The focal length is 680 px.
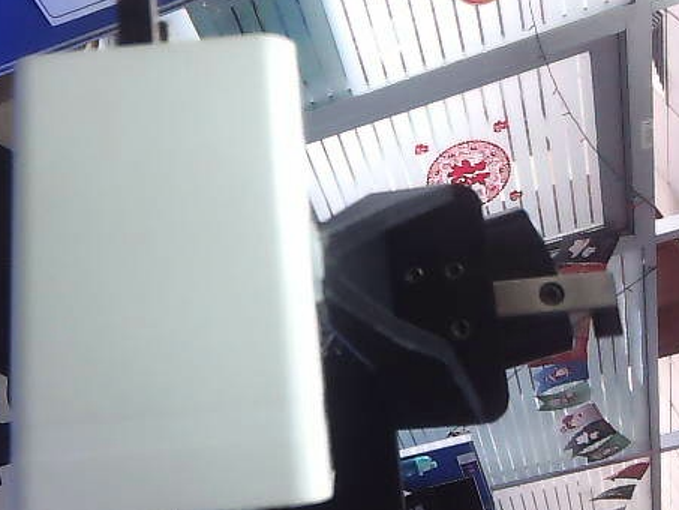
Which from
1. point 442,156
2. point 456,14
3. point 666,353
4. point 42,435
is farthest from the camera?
point 666,353

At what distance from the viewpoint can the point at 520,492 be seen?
3.225 meters

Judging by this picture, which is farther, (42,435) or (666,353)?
(666,353)

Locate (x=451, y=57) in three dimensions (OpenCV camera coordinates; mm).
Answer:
(323, -569, 1969)

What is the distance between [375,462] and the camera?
0.642ft

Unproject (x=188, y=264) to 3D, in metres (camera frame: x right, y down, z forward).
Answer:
(-0.020, 0.001, 0.088)

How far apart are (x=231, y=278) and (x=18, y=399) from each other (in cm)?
3.0

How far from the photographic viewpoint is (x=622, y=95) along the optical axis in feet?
6.892

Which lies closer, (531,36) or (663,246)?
(531,36)

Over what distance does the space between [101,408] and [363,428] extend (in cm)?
12.1

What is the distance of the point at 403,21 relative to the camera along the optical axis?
1884 millimetres

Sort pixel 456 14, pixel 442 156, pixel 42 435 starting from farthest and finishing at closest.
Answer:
pixel 442 156 → pixel 456 14 → pixel 42 435

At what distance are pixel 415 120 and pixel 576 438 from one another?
5.626 ft

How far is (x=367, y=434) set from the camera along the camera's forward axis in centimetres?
19.5

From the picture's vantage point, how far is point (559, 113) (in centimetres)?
213.4

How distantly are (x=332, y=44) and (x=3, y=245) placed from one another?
3.417 ft

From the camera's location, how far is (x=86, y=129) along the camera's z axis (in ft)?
0.298

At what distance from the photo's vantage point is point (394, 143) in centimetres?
214.9

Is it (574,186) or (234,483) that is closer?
(234,483)

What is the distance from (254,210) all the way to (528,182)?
2300mm

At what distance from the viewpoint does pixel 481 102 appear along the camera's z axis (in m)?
2.085

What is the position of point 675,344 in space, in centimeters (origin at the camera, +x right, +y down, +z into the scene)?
(155.4, 41.2, 328.2)

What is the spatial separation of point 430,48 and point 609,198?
0.855 metres
